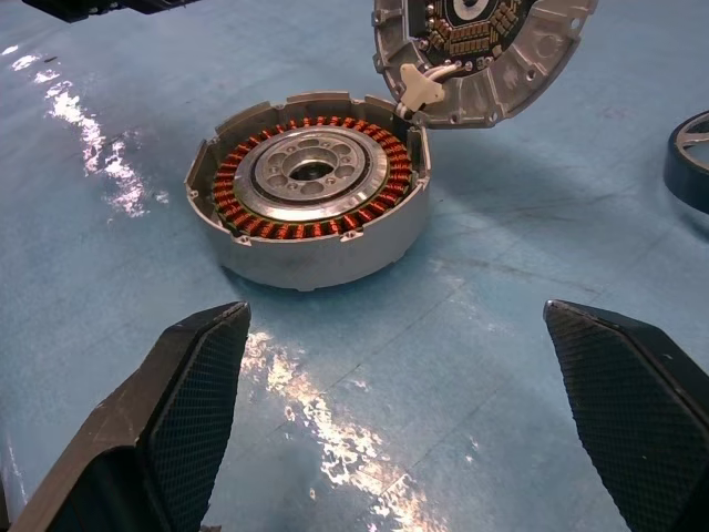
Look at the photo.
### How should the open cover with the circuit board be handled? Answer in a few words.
Gently, without straining the wires

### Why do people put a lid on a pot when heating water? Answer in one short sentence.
A lid keeps heat in, so the water boils sooner.

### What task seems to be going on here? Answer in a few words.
Assembling or disassembling a motor

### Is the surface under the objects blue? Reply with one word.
Yes

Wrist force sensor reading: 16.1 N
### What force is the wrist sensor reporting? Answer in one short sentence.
The wrist sensor is reporting 16.1 N.

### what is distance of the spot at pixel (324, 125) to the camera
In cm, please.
~19.2 cm

